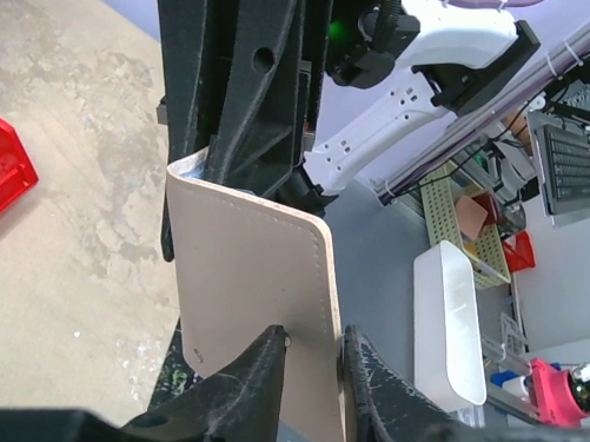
**Question:** to reach the tan cover located at 256,269 do the jaws go right? Return a boolean.
**Answer:** false

**Question:** how far do the fingers have to go forward to get to the tan cover located at 256,269
Give it in meters. Number only.
**Answer:** 0.020

